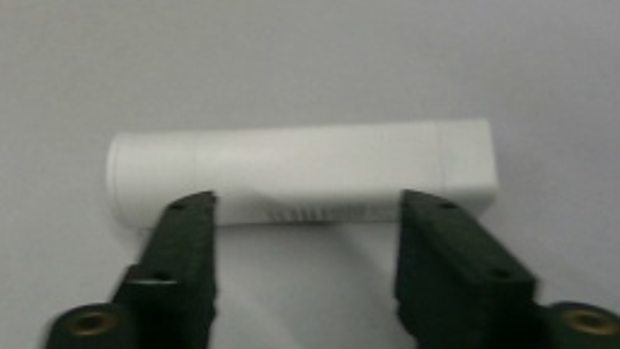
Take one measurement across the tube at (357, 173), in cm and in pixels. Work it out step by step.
Actual size ≈ 8.9 cm
Edge pixels: (107, 184), (494, 168)
Apparent size = √((494 - 107)² + (184 - 168)²) = 387 px
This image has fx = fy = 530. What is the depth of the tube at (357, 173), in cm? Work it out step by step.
Depth = focal length · actual size / apparent size = 530 · 8.9 / 387 = 12.2 cm
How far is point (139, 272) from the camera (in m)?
0.074
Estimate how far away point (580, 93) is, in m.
0.144
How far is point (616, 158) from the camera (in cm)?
13.3
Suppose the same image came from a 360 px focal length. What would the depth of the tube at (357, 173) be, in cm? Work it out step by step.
Depth = focal length · actual size / apparent size = 360 · 8.9 / 387 = 8.3 cm
